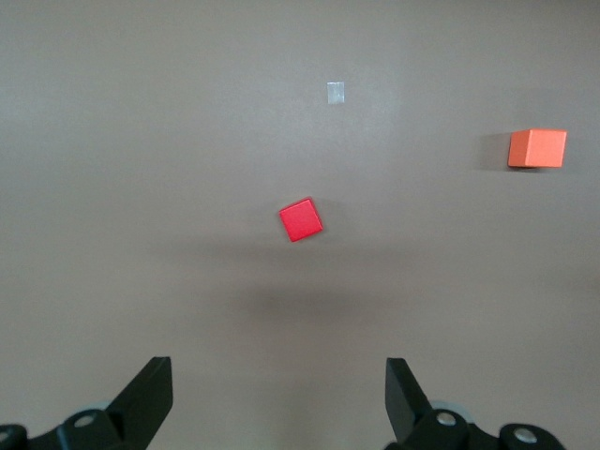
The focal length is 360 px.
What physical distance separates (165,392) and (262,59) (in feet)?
1.589

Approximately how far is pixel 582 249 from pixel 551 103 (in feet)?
0.741

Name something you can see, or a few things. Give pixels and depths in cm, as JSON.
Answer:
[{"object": "red block", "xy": [300, 220], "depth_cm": 51.8}, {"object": "orange cube", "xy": [536, 149], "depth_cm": 48.3}]

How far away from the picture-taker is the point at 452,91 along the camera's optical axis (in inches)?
20.32

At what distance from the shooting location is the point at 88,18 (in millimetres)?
516

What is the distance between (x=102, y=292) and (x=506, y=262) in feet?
2.117

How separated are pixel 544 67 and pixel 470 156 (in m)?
0.155

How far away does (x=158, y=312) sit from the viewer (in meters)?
0.593

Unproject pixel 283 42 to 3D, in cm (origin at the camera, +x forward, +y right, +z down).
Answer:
(51.3, -2.7, -26.5)

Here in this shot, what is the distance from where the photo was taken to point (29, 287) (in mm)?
594

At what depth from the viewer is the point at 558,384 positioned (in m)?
0.590

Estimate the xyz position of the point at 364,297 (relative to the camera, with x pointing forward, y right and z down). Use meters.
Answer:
(0.576, 0.097, 0.109)

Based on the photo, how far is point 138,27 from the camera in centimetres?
51.6

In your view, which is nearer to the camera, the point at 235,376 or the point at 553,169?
the point at 553,169

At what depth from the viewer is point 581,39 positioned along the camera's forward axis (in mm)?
498

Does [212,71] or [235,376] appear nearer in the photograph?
[212,71]

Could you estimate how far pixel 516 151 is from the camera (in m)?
0.511
